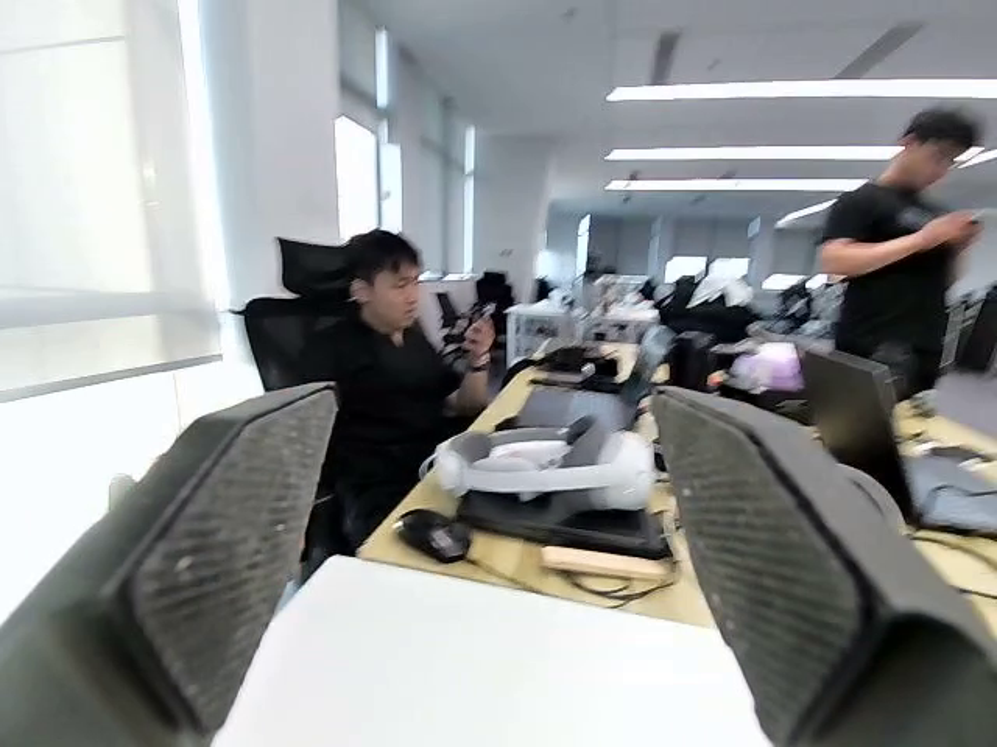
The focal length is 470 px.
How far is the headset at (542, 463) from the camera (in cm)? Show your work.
Physical size ≈ 30.1 cm
Edge pixels: (435, 463), (653, 463)
Size in the image = 653 − 435 = 218 px
Distance from the camera = focal length × physical size / size in the image = 470 × 30.1 / 218 = 64.9 cm
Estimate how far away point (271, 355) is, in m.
1.102
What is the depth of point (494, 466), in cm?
65.6
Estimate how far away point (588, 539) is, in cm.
58.5
